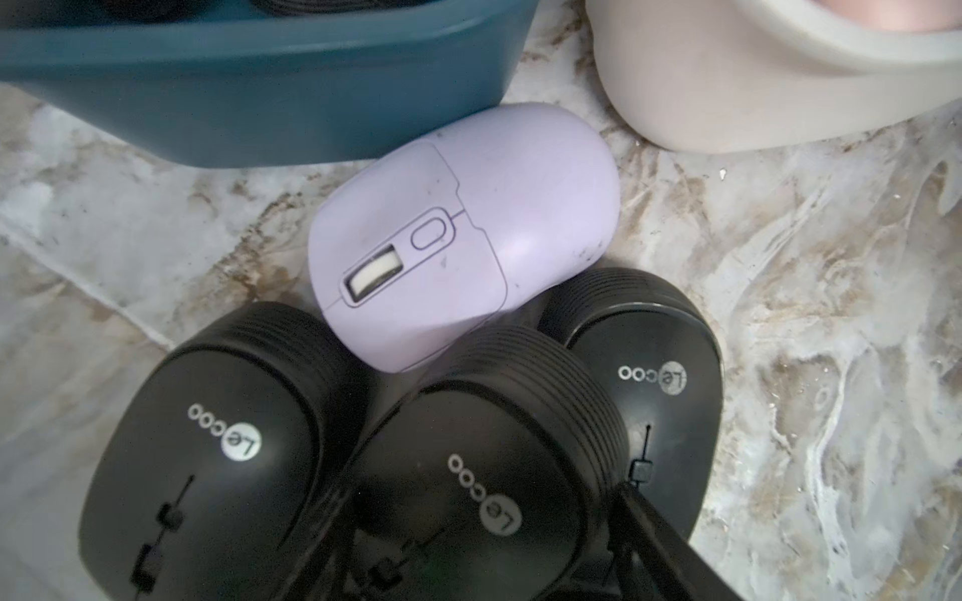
In Hebrew reading order, which of the lavender oval mouse near (479, 216) or the matte black mouse near (238, 428) would be read first? Answer: the lavender oval mouse
If this photo were flipped top-to-bottom, would the matte black mouse near (238, 428) be to the right or left of the lavender oval mouse near (479, 216)? Answer: left
Treated as a south-up map, would the matte black mouse near (238, 428) lie to the north of the lavender oval mouse near (479, 216)? Answer: yes
Looking from the bottom of the picture upward, is the lavender oval mouse near (479, 216) seen earlier than the matte black mouse near (238, 428)? Answer: no
